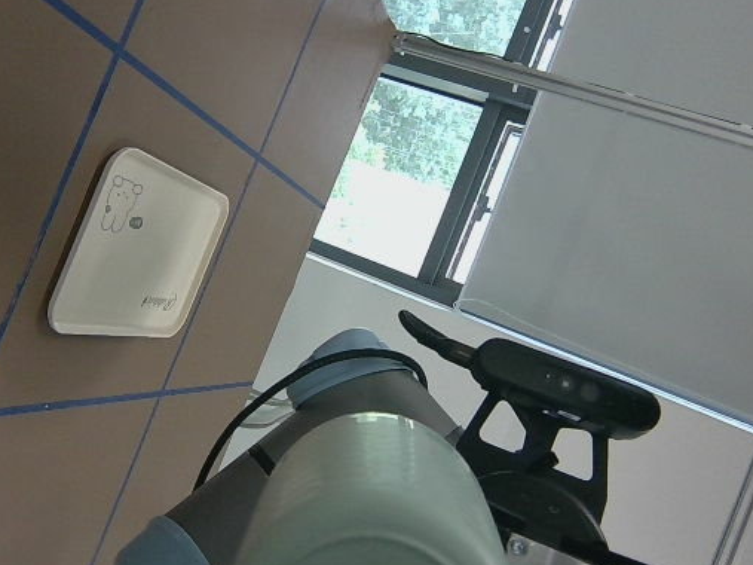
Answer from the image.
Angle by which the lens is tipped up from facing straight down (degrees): 78
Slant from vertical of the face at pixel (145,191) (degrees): 89
